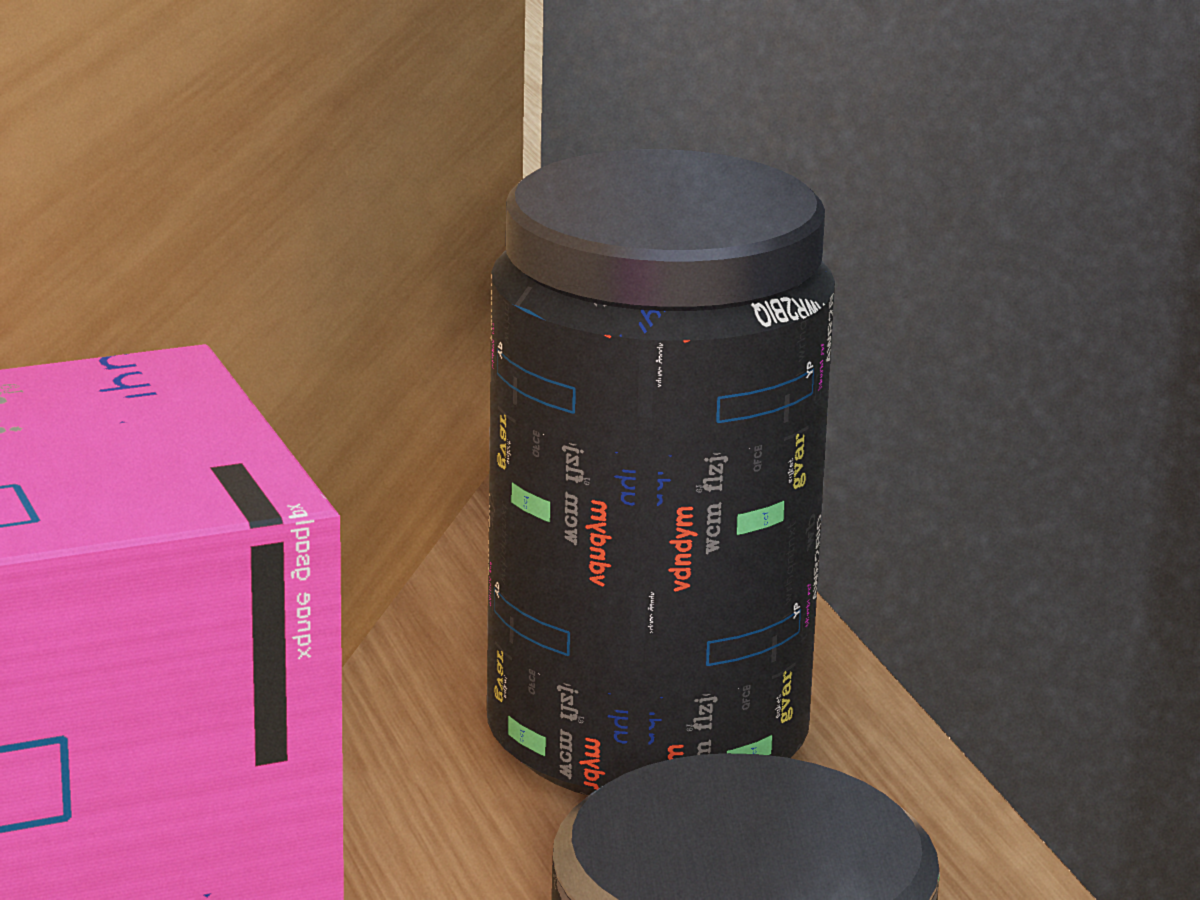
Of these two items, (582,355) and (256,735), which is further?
(582,355)

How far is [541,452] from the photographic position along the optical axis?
0.756 meters

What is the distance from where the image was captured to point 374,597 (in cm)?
87.0

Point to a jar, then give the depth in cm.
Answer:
[655, 462], 74.5 cm

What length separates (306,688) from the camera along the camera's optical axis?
489mm

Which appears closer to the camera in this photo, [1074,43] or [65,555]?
[65,555]

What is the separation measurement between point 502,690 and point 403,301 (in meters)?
0.122

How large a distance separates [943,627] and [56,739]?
0.597 m

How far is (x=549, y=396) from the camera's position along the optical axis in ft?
2.457

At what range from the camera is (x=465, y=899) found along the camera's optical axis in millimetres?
747

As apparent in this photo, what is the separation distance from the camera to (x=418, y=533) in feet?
2.961

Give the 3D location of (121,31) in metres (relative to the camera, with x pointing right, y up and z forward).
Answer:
(-0.097, 0.085, 0.652)

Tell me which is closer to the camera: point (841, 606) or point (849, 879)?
point (849, 879)

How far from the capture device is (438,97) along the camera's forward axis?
0.868 m

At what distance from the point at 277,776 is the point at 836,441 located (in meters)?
0.632

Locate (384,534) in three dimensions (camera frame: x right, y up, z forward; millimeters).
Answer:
(-58, -23, 871)

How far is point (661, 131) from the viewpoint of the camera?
48.87 inches

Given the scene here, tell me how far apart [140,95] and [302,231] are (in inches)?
4.45
